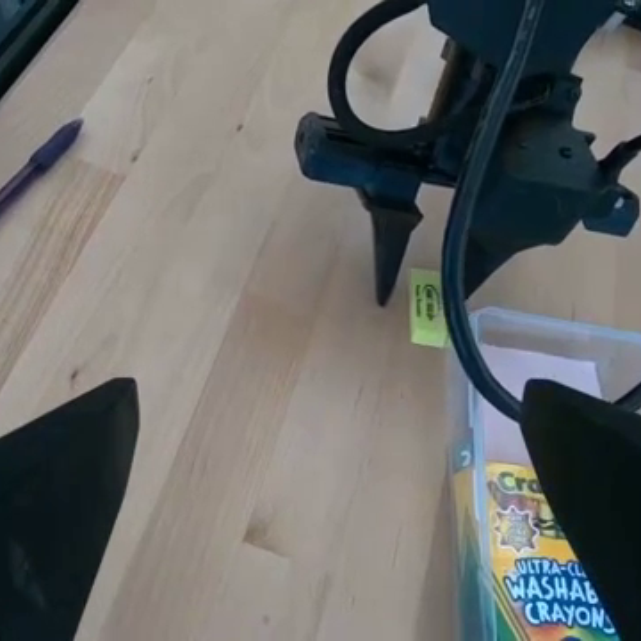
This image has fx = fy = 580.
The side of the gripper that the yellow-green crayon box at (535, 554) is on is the right.
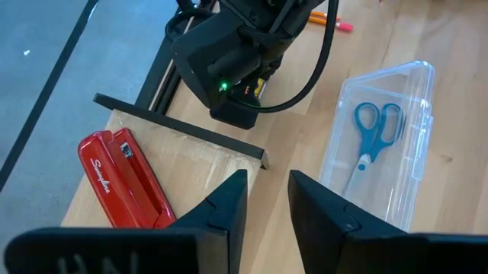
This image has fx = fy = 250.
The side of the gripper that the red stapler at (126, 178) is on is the left.
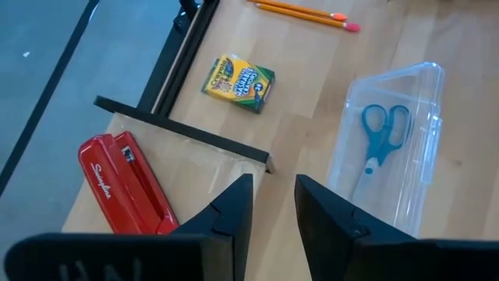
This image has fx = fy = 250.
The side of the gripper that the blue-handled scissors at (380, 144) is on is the right.
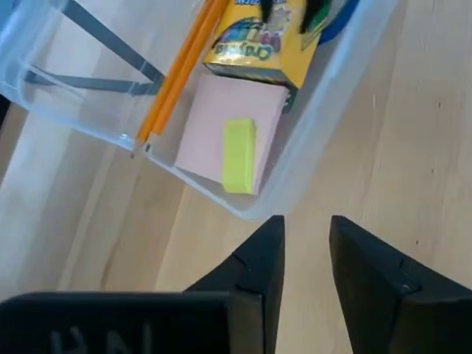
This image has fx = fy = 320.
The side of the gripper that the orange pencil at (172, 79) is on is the left.
